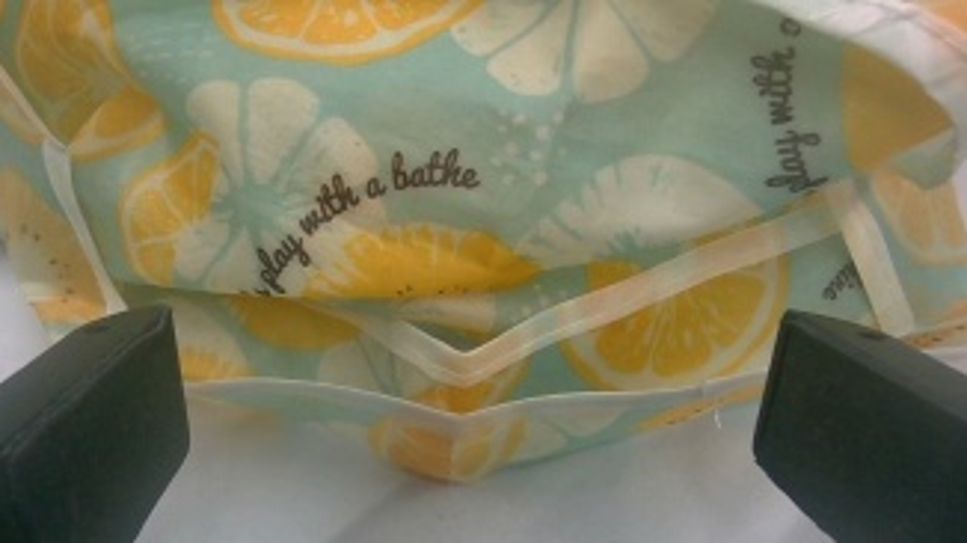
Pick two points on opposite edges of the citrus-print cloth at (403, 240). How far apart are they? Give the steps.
Real size ≈ 21.3 cm
Edges: (4, 240), (965, 240)
Size in pixels = 965 − 4 = 961 px
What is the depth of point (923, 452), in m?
0.068
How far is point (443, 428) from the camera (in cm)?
10.8
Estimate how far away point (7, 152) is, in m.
0.138
